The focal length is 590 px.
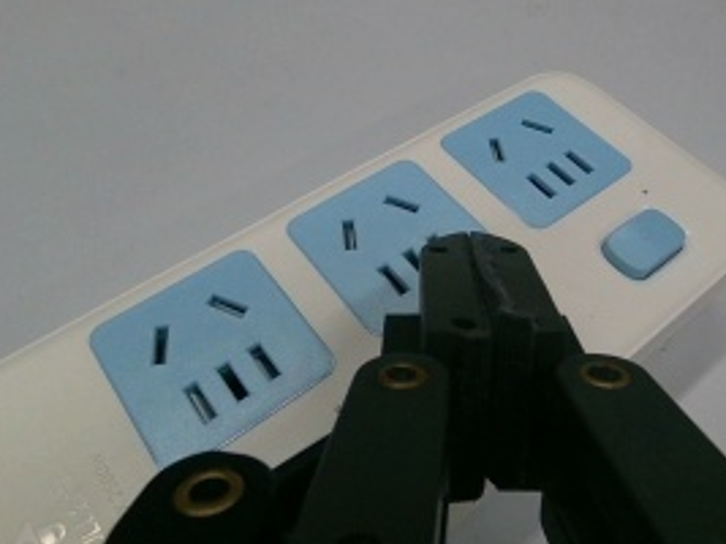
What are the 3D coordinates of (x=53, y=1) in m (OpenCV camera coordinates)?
(-0.109, -0.096, 0.223)

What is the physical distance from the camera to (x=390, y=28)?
211 millimetres

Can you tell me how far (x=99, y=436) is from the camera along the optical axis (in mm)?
103

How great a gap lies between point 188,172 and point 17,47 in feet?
0.280

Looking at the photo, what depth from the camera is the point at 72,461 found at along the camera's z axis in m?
0.101

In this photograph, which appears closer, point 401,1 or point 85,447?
point 85,447

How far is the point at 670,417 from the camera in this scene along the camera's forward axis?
6.3 centimetres

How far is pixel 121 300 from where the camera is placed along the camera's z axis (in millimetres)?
117

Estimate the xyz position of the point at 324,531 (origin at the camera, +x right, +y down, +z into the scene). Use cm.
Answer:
(-0.3, 2.3, 5.3)

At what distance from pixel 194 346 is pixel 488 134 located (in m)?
0.081

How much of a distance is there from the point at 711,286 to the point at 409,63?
125 mm

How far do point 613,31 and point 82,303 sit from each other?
0.195 metres

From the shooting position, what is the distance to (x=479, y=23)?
0.211 metres

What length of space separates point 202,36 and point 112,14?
0.114 feet

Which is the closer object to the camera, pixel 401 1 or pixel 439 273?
pixel 439 273

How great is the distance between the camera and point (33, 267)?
15.9 centimetres

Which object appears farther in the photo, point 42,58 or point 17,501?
point 42,58

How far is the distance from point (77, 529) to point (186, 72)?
149 millimetres

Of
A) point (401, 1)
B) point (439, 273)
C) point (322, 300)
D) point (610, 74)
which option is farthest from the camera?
point (401, 1)

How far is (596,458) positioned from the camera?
0.199 feet

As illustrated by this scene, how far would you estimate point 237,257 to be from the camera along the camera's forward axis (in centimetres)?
12.2

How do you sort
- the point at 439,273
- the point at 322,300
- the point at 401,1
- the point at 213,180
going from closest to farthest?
the point at 439,273 < the point at 322,300 < the point at 213,180 < the point at 401,1

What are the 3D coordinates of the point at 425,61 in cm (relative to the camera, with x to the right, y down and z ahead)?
(2.2, -7.2, 20.0)
